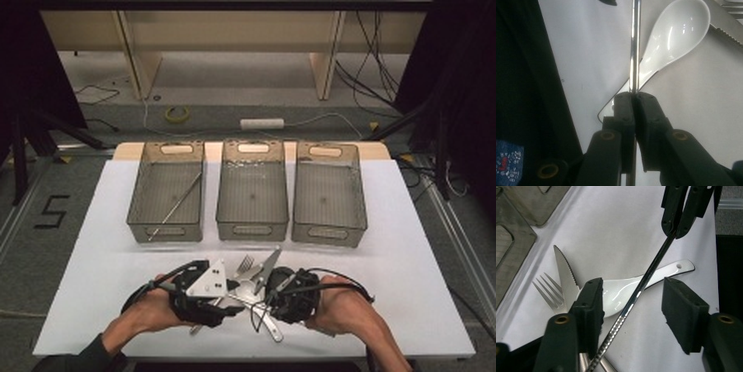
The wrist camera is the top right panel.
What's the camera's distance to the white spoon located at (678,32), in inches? 6.3 in
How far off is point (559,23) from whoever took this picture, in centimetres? 17.1 cm
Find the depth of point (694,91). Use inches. 6.8 in
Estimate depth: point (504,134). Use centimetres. 20.0 cm
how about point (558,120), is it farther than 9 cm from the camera yes
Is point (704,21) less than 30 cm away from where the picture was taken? yes
